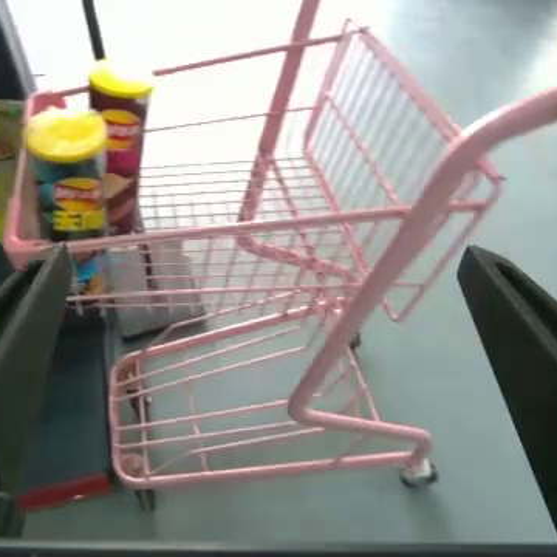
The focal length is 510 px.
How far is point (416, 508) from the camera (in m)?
1.025
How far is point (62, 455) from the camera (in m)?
0.943
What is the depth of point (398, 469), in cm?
107.3
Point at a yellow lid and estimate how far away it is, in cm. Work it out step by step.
Location: (65, 132)
Edge pixels: (25, 135), (105, 135)
Apparent size = 105 - 25 = 80 px
Physical size ≈ 6.5 cm
Depth = focal length * physical size / apparent size = 510 * 6.5 / 80 = 41.4 cm
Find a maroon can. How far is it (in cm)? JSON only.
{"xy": [121, 87], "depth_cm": 49.7}
